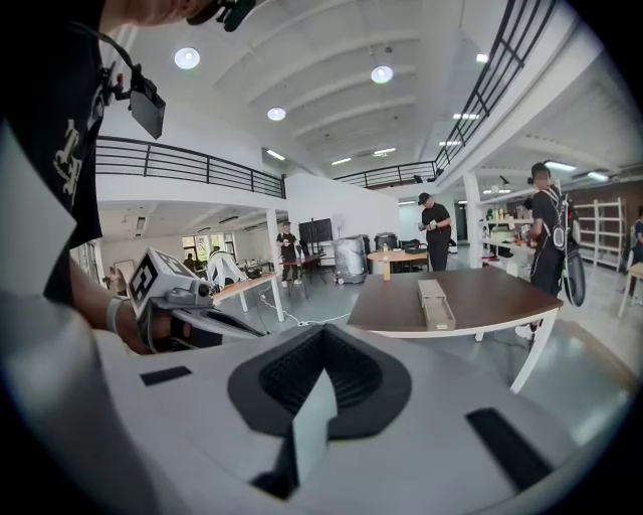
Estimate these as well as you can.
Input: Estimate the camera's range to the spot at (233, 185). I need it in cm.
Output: Around 366 centimetres.
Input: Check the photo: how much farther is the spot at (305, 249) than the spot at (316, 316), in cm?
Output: Around 262 centimetres.
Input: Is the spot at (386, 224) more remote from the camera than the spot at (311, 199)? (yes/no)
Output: No.
